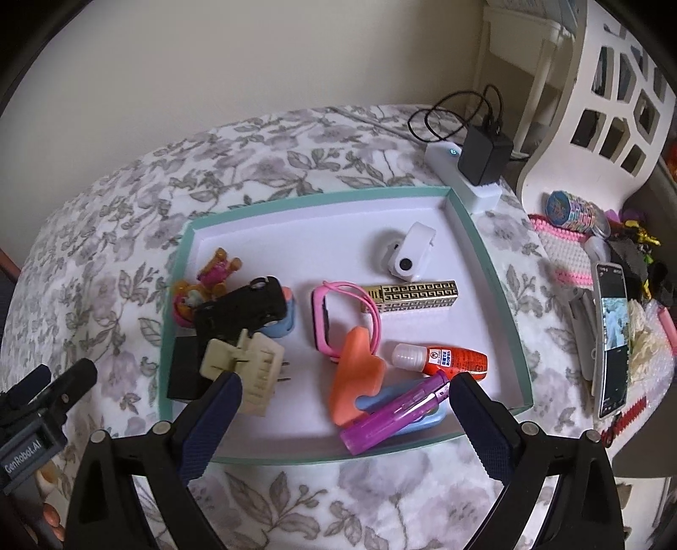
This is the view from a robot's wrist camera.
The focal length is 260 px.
- The pink watch located at (326, 317) and the purple pen located at (394, 419): which of them is farther from the lens?
- the pink watch
- what is distance between the pink-and-white pouch located at (563, 254) and the pink watch located at (326, 317)
[millimetres]
- 333 millimetres
- Guess how far the gold patterned case located at (415, 296) is from the lens. [millimetres]
- 202 millimetres
- Given 400 millimetres, is point (466, 281) nearer the camera than that? (Y/N)
- Y
- Give me the range from the camera to point (364, 132). [millimetres]
- 351 millimetres
